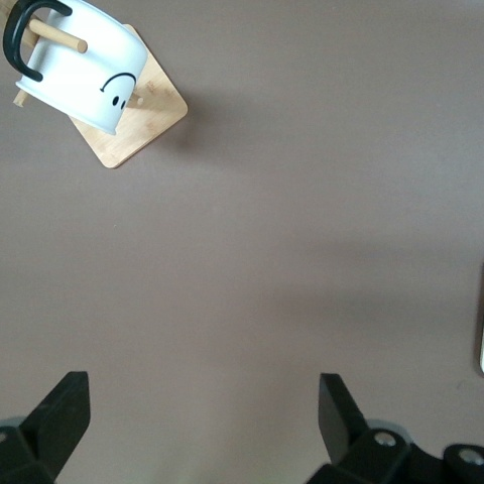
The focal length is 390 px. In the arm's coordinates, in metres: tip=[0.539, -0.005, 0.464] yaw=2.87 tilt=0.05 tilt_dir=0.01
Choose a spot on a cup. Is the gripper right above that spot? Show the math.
Cup: pixel (90, 86)
Where the gripper would land: (237, 254)
Gap right in the image: about -0.110 m
Gap up in the image: about 0.178 m
Image right, in the arm's axes = (cos(yaw), sin(yaw)) = (cos(2.87), sin(2.87)) = (-0.963, 0.268)
Image up, in the arm's axes = (-sin(yaw), cos(yaw)) = (-0.268, -0.963)
Move = gap right * image right + gap up * image up = -0.110 * (-0.963, 0.268) + 0.178 * (-0.268, -0.963) = (0.058, -0.201) m
Target = tip + move = (0.539, -0.005) + (0.058, -0.201) = (0.597, -0.206) m
Distance to move = sqrt(0.058^2 + (-0.201)^2) = 0.209 m
Lined up (within 0.02 m)? 0.209 >= 0.02, so no
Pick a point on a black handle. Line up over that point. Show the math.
Black handle: pixel (11, 49)
Where the gripper would land: (237, 254)
Gap right in the image: about -0.159 m
Gap up in the image: about 0.199 m
Image right, in the arm's axes = (cos(yaw), sin(yaw)) = (cos(2.87), sin(2.87)) = (-0.963, 0.268)
Image up, in the arm's axes = (-sin(yaw), cos(yaw)) = (-0.268, -0.963)
Move = gap right * image right + gap up * image up = -0.159 * (-0.963, 0.268) + 0.199 * (-0.268, -0.963) = (0.100, -0.234) m
Target = tip + move = (0.539, -0.005) + (0.100, -0.234) = (0.639, -0.239) m
Distance to move = sqrt(0.100^2 + (-0.234)^2) = 0.254 m
Already lined up (within 0.02 m)? 0.254 >= 0.02, so no
